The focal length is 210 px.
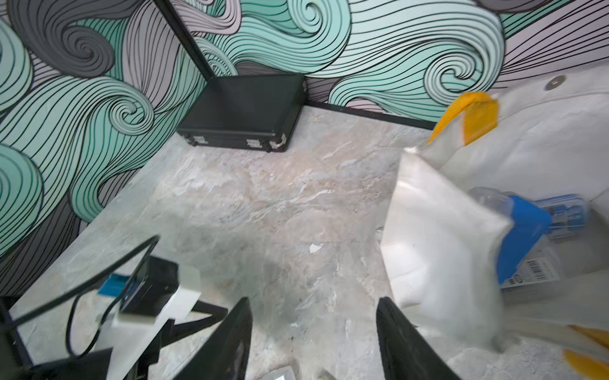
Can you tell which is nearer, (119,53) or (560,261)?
(560,261)

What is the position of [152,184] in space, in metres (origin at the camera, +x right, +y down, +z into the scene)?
(-0.401, -0.008, 0.548)

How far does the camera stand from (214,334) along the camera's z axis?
0.235 ft

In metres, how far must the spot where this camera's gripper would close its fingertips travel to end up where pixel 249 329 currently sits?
0.029

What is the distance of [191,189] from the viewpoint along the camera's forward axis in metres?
0.510

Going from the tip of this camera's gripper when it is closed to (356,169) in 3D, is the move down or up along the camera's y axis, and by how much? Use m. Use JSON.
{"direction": "up", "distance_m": 0.086}

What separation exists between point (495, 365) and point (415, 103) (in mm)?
424

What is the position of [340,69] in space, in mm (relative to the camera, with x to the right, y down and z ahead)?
(74, -253, 489)

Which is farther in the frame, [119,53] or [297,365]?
[119,53]

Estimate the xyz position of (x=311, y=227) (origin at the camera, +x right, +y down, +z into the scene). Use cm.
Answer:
(0.6, 6.8, 39.6)

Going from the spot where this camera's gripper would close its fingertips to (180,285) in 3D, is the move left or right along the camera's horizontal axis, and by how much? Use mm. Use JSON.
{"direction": "left", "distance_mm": 105}

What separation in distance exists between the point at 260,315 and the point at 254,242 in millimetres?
116

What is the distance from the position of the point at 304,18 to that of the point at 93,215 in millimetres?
719

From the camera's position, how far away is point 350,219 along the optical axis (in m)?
0.388

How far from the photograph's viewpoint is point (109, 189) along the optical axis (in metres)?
0.598

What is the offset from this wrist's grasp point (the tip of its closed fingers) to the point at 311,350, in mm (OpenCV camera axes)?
(3, 165, 208)

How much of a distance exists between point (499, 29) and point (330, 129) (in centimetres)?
31.6

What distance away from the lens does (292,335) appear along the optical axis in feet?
1.038

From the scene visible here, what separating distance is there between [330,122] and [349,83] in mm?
92

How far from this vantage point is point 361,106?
532mm

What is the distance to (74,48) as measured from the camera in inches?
19.01

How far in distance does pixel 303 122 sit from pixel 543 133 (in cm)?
42.5

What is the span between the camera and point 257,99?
1.743ft

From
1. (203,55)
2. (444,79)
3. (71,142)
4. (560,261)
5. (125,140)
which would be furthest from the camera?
(203,55)

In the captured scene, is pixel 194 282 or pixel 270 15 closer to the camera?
pixel 194 282

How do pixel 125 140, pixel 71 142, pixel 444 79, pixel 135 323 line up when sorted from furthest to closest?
pixel 125 140
pixel 71 142
pixel 444 79
pixel 135 323

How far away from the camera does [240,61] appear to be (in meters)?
0.618
